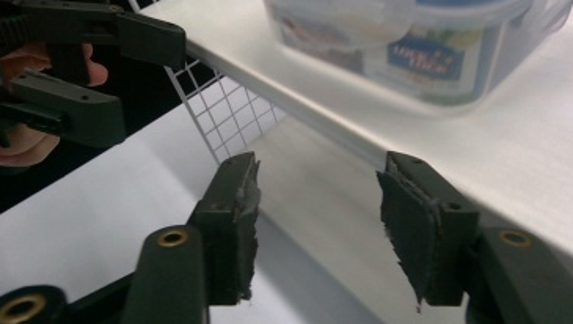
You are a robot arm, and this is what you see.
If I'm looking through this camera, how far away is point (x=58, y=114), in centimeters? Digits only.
13.3

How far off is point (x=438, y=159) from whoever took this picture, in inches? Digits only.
4.2

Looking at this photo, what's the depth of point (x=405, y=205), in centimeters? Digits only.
8.1

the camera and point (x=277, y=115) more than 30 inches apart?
no

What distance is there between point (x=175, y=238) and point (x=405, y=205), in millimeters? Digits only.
53

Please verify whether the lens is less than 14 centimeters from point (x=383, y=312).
no

